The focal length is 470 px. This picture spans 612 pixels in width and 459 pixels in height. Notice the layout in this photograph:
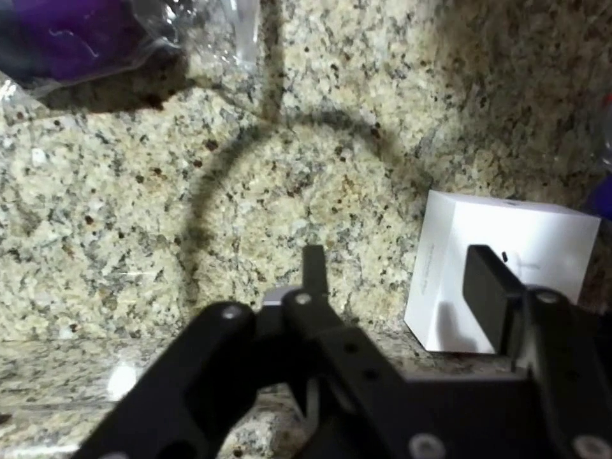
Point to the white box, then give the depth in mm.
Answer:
(516, 245), 292 mm

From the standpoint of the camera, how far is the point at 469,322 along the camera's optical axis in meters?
0.307

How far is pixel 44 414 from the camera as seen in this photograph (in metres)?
0.225

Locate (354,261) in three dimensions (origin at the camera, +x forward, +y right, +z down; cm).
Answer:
(33.5, 3.5, 2.3)

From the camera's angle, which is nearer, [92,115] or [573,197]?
[92,115]

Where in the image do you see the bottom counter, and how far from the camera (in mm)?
(115, 230), 306 mm

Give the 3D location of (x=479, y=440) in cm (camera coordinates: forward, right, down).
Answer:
(8.0, 3.0, 3.6)

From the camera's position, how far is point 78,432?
0.709ft

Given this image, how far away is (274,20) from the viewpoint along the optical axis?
28.7cm

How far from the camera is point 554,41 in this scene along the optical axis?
12.24 inches

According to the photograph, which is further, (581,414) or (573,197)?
(573,197)

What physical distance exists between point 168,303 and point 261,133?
0.132m

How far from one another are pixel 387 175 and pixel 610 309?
0.211 m

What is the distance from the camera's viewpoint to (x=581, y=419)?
2.90 inches

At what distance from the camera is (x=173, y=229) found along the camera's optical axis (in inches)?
12.22

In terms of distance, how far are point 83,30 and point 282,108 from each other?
118 millimetres

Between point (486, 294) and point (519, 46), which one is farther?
point (519, 46)

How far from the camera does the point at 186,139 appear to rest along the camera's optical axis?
0.297 meters

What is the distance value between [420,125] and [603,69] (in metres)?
0.135
